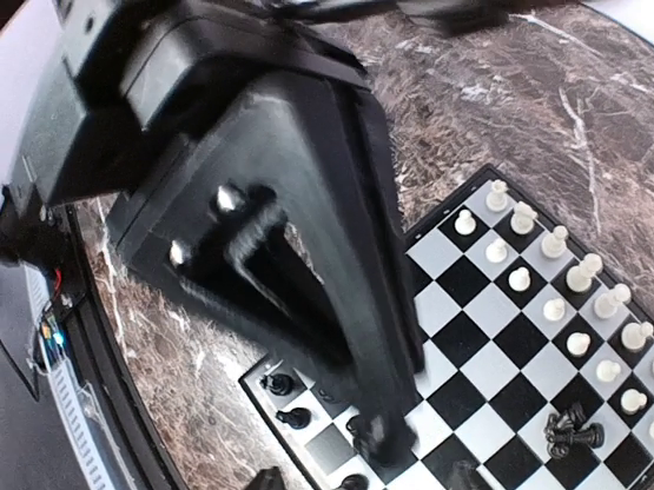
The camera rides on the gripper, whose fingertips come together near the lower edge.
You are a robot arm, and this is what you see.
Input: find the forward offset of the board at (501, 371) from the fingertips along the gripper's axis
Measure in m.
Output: 0.159
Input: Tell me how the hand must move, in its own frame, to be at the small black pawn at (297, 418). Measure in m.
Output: 0.051 to the left, 0.124 down, 0.150 forward
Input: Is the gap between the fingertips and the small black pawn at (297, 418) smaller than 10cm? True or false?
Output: False.
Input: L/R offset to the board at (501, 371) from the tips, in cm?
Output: 9.6 to the right
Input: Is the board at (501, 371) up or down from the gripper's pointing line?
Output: down
